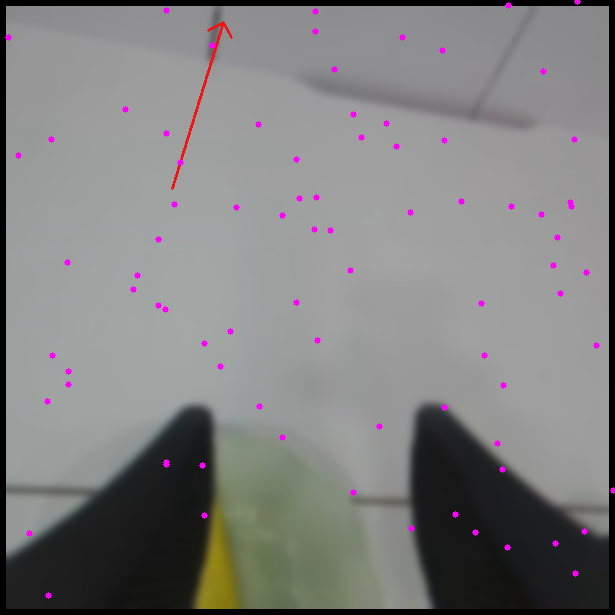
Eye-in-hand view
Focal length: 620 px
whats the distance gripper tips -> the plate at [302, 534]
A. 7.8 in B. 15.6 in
B
